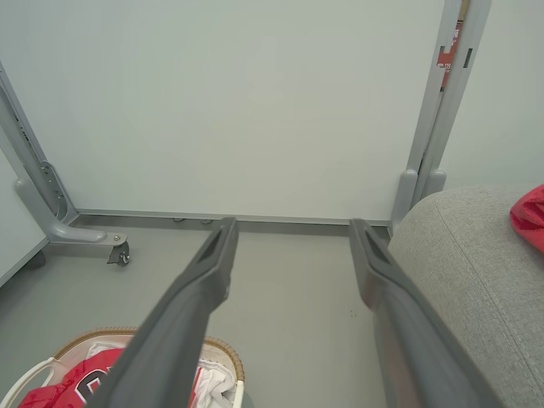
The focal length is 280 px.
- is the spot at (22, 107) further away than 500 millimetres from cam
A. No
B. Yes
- B
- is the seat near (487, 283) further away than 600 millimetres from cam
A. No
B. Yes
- A
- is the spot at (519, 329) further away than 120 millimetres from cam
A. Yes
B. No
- A
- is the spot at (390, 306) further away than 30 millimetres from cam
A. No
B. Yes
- B
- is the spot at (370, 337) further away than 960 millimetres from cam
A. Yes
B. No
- B
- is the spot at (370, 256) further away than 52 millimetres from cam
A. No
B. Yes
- B
